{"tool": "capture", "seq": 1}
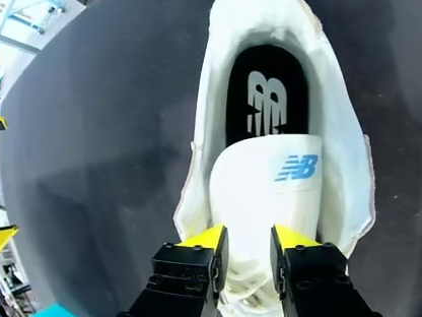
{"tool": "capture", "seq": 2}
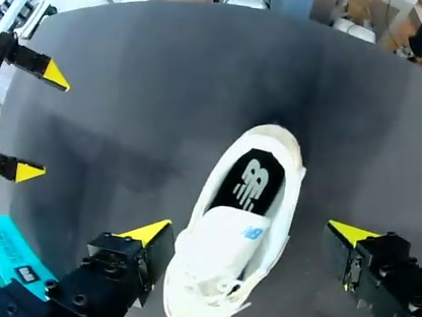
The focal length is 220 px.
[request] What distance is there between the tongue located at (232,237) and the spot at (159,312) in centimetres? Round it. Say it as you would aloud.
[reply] twenty-three centimetres
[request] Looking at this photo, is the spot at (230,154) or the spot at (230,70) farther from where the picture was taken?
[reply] the spot at (230,70)
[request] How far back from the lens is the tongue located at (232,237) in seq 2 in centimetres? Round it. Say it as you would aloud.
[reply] nineteen centimetres
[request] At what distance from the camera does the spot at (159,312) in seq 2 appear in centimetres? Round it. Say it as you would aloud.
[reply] twenty-eight centimetres
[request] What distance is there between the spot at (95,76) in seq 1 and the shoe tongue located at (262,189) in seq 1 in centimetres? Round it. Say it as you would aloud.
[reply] twenty-nine centimetres
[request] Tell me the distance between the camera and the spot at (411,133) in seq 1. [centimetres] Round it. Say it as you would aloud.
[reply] fourteen centimetres
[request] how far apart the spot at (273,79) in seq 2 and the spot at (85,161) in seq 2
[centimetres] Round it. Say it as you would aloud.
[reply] thirty-five centimetres
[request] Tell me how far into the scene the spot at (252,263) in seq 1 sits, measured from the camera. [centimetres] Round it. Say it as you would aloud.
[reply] eleven centimetres
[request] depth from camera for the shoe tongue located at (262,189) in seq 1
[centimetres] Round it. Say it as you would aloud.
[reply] eleven centimetres
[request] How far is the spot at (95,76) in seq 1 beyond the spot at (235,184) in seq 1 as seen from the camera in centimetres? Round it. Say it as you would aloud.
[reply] sixteen centimetres
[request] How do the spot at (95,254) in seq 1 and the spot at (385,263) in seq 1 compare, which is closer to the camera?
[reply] the spot at (385,263) in seq 1
